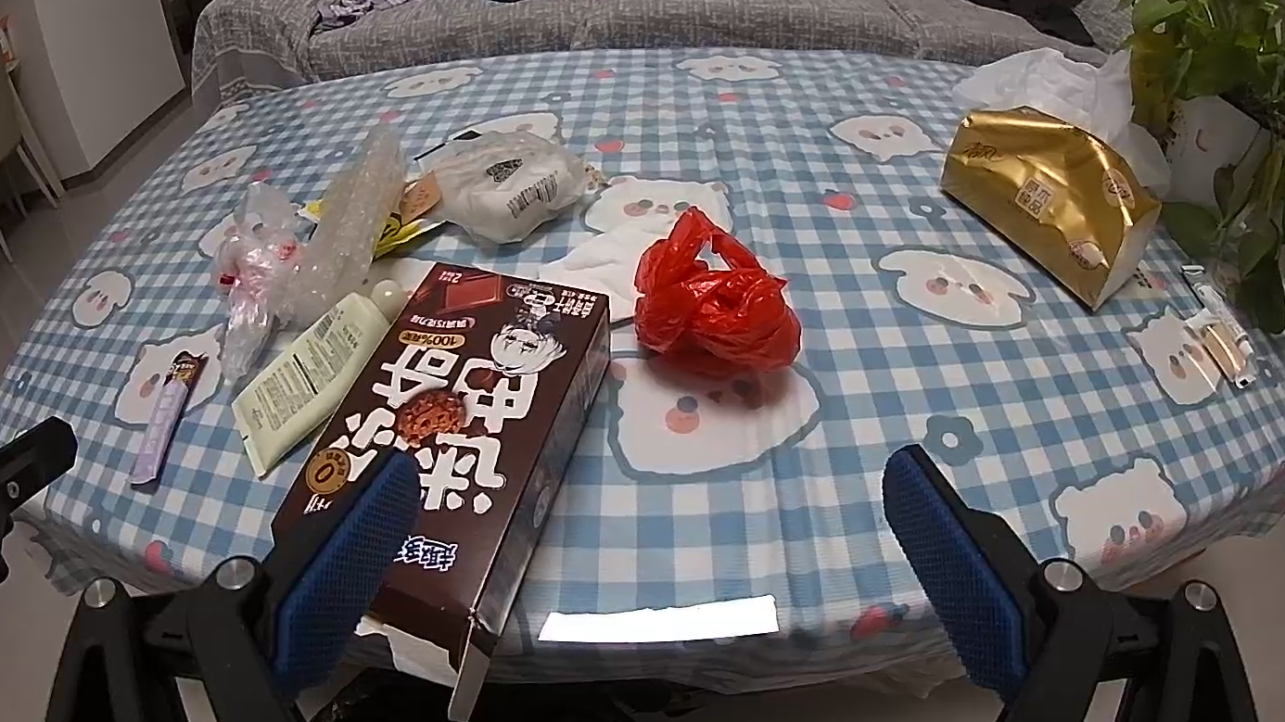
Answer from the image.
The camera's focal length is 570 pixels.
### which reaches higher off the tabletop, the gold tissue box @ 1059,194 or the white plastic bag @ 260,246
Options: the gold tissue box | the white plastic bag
the gold tissue box

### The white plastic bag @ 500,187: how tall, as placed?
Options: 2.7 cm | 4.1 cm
4.1 cm

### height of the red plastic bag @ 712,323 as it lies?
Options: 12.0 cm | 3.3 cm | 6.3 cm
6.3 cm

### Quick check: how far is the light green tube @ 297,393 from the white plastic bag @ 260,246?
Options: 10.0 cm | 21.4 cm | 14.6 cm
10.0 cm

